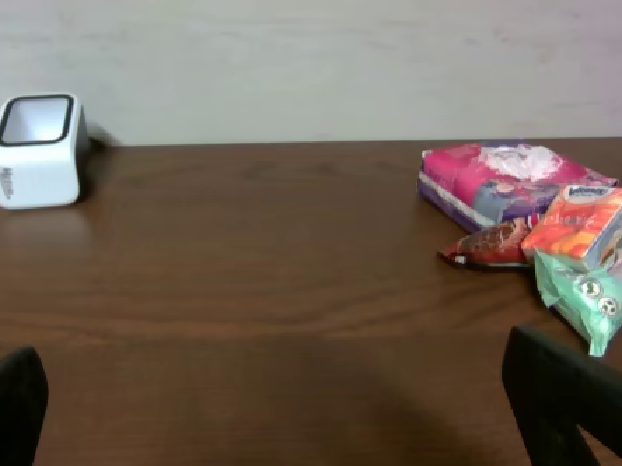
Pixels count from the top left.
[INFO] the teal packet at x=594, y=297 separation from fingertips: 31.1cm.
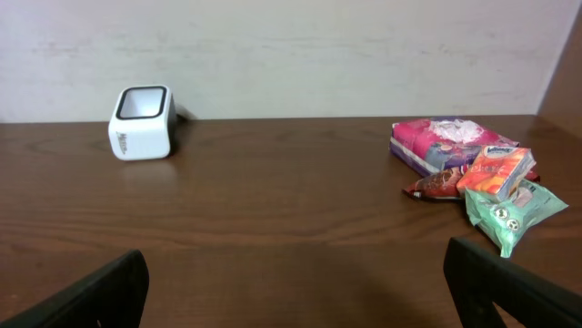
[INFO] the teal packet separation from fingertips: 31.2cm.
